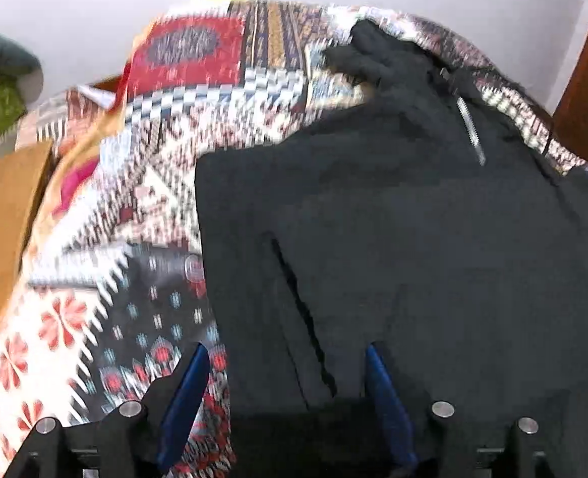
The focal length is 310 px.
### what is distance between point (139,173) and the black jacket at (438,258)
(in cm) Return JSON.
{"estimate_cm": 28.4}

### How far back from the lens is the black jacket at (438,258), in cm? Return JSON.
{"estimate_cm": 18.6}

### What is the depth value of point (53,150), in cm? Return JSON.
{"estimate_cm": 52.0}

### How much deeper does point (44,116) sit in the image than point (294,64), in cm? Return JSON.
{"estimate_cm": 18.1}

